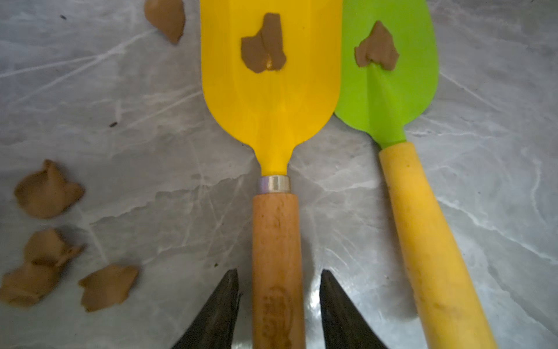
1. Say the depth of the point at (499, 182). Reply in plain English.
The point at (499, 182) sits about 4.9 inches away.
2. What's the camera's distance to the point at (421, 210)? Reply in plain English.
Around 3.7 inches.
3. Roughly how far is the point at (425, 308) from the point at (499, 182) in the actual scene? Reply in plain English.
I get 3.9 inches.
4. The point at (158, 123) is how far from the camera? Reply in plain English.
4.0 inches, roughly.
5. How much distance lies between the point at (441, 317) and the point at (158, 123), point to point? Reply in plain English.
About 6.1 inches.
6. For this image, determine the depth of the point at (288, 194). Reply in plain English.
Somewhere near 3.5 inches.
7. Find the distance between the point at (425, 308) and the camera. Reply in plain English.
The camera is 3.5 inches from the point at (425, 308).
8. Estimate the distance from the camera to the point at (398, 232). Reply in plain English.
It's about 4.0 inches away.
